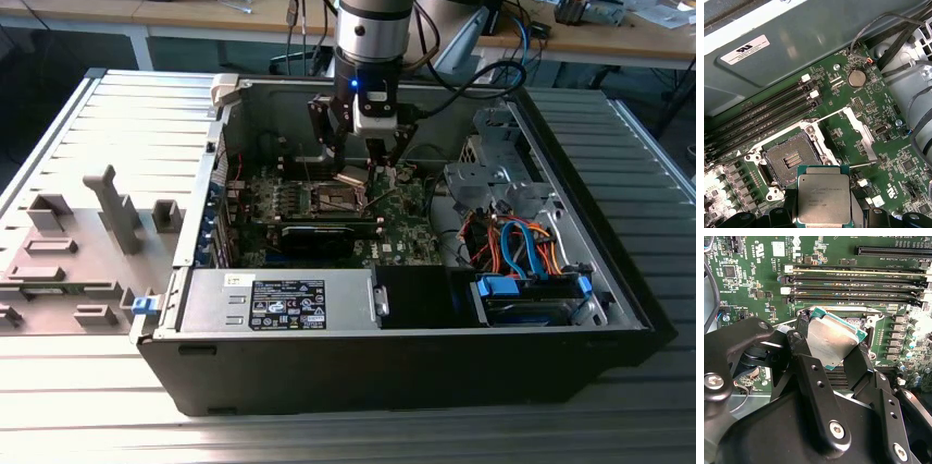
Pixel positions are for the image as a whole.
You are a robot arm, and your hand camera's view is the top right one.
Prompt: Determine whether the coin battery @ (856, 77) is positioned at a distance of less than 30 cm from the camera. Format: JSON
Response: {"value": true}

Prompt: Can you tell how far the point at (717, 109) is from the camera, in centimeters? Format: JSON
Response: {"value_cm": 21.7}

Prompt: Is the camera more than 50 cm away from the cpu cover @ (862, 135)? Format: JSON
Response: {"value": false}

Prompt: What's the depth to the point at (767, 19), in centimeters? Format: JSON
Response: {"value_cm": 7.9}

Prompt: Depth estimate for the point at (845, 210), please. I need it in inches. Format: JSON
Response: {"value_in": 5.6}

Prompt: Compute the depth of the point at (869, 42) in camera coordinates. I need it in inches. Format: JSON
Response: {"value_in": 9.6}

